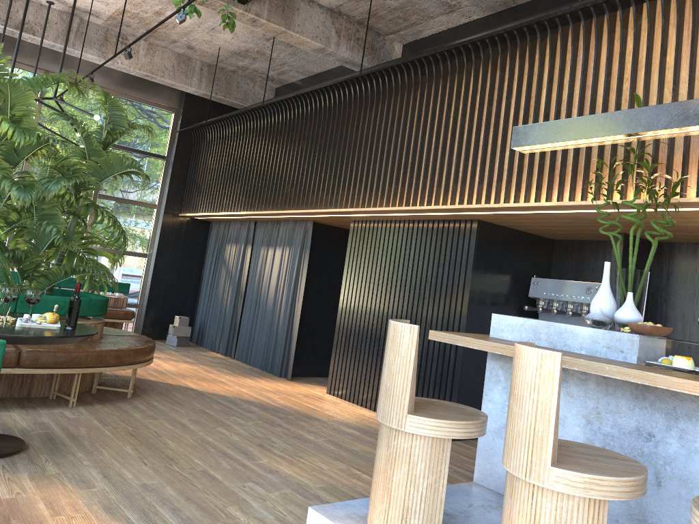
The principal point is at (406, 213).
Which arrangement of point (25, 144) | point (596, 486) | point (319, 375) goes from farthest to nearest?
1. point (319, 375)
2. point (25, 144)
3. point (596, 486)

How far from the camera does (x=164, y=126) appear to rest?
1007cm

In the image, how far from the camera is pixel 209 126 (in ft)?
31.5

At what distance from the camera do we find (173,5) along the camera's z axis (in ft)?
25.1

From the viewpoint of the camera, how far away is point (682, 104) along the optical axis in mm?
3238

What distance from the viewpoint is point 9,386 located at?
4.93 m

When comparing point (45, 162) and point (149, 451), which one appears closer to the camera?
point (149, 451)

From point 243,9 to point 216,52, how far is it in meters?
2.91

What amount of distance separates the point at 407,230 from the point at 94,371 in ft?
10.4

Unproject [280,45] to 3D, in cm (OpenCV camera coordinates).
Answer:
(-179, -236, 850)

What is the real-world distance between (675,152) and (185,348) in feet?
25.3

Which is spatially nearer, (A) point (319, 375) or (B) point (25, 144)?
(B) point (25, 144)

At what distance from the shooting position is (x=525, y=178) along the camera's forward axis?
4.79 m

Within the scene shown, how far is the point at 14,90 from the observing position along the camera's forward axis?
5367 mm

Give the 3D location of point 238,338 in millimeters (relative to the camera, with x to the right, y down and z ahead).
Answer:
(-2423, 1791, 8713)

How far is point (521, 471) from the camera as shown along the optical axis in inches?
88.5

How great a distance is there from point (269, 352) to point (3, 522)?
527 centimetres

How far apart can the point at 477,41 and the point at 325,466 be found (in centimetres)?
359

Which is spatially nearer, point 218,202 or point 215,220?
point 218,202

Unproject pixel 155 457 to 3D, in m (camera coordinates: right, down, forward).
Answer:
(-1.63, 1.58, 3.93)

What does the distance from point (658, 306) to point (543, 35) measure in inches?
105

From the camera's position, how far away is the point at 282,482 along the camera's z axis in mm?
3773

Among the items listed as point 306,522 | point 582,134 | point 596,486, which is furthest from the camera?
point 582,134
